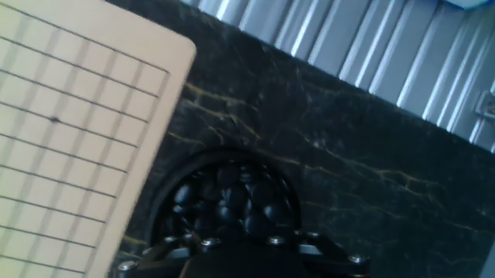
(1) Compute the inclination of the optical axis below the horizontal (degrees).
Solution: 71
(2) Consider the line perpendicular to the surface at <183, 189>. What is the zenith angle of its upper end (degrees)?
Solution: 21
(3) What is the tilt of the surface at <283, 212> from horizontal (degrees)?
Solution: 22
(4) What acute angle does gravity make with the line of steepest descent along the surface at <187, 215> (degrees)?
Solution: 69
